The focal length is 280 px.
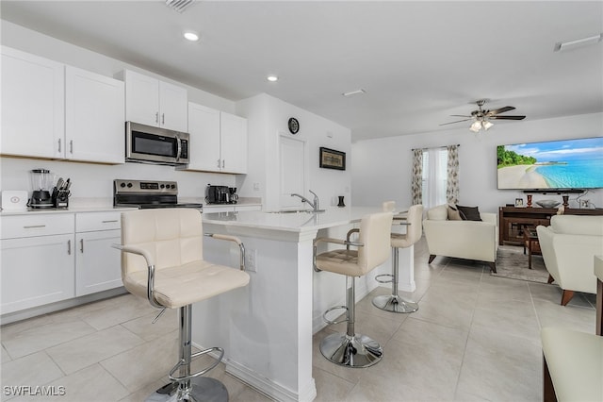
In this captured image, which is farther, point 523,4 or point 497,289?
point 497,289

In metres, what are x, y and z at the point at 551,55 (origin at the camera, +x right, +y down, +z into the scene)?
(2.75, -1.60, 3.04)

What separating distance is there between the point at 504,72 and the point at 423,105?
54.7 inches

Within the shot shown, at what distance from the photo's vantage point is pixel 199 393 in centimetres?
147

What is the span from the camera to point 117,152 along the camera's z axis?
2.96m

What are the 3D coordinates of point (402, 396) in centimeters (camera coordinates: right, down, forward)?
(55, 105, 149)

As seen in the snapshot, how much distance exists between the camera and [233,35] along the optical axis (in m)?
2.68

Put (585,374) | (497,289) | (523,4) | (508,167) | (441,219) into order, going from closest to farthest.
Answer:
(585,374), (523,4), (497,289), (441,219), (508,167)

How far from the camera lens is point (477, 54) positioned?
303 cm

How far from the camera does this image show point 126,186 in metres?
3.22

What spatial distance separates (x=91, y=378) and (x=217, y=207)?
7.97ft

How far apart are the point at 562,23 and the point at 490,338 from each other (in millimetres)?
2805

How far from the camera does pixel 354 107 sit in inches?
193

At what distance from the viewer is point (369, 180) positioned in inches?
311

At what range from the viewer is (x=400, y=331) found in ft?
7.23

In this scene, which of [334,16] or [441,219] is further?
[441,219]

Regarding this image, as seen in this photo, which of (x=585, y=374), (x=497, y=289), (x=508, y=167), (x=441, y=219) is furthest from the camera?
(x=508, y=167)

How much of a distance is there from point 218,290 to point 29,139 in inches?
97.6

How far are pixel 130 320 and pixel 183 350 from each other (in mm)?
1402

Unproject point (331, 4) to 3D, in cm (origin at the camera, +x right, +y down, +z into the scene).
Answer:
(24, -158, 222)

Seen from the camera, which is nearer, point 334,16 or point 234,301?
point 234,301

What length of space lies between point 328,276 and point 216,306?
0.97m

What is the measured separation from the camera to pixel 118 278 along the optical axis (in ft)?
9.34
